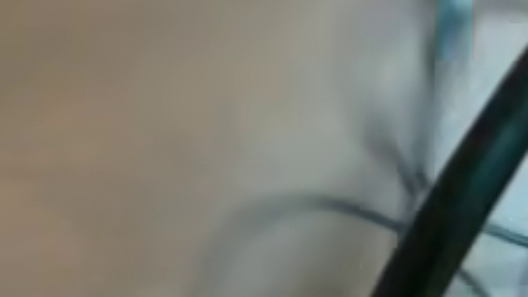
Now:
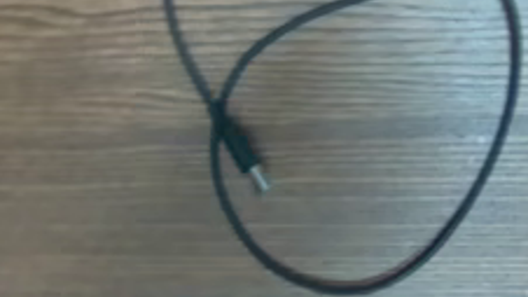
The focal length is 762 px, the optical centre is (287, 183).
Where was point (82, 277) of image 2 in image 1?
out of view
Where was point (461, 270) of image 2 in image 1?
out of view
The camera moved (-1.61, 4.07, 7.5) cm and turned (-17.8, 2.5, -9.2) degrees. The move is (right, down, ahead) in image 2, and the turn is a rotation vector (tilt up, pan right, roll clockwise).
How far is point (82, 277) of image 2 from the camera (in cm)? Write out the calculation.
Match in image 1: out of view, so can't triangulate
Estimated depth ≈ 40.2 cm
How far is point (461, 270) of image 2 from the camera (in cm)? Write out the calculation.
Match in image 1: out of view, so can't triangulate
Estimated depth ≈ 38.0 cm
